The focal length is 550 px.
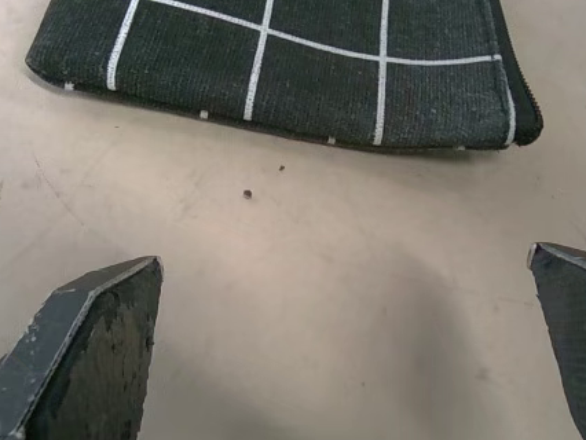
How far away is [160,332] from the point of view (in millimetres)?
110

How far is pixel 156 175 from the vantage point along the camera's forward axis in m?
0.127

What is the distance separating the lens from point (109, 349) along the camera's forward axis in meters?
0.074

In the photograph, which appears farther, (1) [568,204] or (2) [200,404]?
(1) [568,204]

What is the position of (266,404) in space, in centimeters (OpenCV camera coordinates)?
(-0.5, 3.7, 10.7)

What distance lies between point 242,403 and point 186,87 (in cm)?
7.5

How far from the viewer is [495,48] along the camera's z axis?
154 mm

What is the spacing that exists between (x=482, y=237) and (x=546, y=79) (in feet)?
0.185

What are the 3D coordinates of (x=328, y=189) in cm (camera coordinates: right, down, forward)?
(0.9, -0.8, 13.6)

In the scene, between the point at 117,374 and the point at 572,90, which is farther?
the point at 572,90

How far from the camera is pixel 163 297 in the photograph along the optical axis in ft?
0.373

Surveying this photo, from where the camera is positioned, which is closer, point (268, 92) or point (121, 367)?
point (121, 367)

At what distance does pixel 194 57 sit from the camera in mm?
136

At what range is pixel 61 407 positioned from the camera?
0.200ft

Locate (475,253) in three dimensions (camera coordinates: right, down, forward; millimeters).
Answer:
(45, 9, 134)

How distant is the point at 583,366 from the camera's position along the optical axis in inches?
3.23

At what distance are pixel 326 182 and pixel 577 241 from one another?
0.065 m

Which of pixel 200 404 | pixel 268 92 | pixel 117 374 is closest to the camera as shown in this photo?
pixel 117 374

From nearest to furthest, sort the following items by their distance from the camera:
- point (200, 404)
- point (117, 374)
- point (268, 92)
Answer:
point (117, 374) < point (200, 404) < point (268, 92)

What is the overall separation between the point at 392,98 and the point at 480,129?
0.024 m

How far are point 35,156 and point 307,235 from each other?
0.212 feet

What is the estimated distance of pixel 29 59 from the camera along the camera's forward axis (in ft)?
0.422

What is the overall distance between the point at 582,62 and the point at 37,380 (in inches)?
6.72
